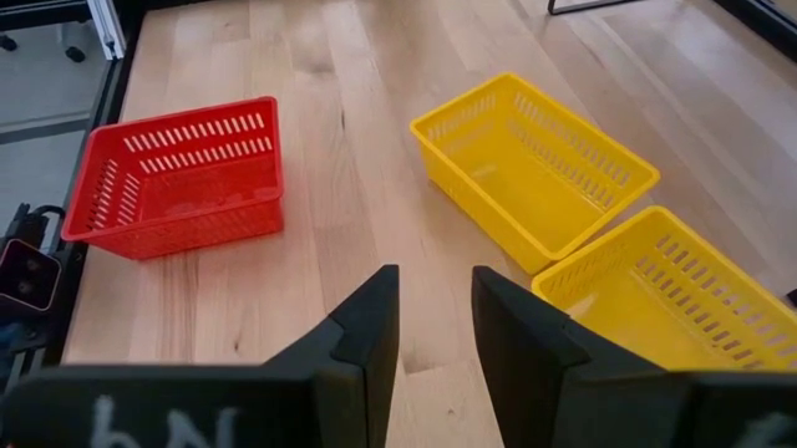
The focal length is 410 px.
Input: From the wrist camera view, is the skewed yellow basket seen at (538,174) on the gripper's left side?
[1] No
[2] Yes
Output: [1] No
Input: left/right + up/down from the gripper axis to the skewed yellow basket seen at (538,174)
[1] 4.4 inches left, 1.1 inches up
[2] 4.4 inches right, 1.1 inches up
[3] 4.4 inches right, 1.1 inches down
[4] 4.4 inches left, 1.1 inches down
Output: [3] 4.4 inches right, 1.1 inches down
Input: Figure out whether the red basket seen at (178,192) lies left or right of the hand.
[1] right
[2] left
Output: [2] left
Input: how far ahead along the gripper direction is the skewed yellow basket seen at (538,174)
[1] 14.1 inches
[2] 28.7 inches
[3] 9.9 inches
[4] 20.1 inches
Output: [3] 9.9 inches
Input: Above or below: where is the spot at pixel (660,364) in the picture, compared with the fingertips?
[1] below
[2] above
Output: [1] below
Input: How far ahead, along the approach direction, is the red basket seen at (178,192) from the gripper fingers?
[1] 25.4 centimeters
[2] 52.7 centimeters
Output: [1] 25.4 centimeters
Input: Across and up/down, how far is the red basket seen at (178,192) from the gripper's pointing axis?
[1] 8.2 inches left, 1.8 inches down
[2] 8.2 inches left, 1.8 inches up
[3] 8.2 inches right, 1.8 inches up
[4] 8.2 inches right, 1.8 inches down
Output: [1] 8.2 inches left, 1.8 inches down
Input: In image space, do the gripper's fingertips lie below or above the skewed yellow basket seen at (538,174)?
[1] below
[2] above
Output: [1] below
